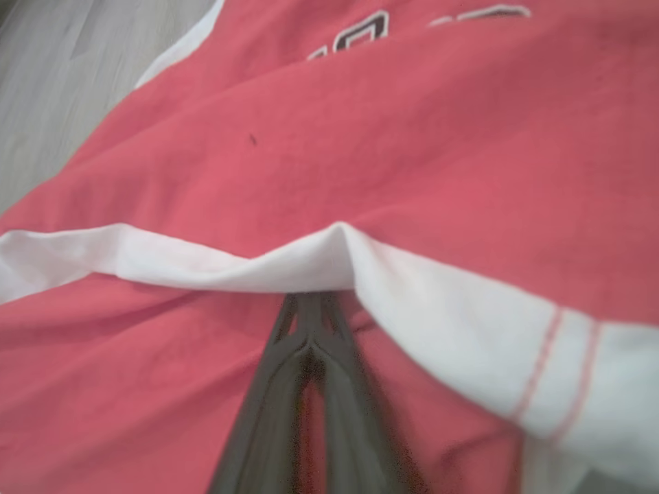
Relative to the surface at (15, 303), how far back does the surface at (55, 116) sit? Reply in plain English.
Depth difference is 88.5 cm.
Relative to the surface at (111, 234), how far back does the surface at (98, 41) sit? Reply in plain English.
Depth difference is 103.3 cm.
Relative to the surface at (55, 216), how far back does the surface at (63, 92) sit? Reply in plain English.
Depth difference is 94.2 cm.
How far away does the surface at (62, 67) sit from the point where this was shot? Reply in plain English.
Approximately 115.3 cm.
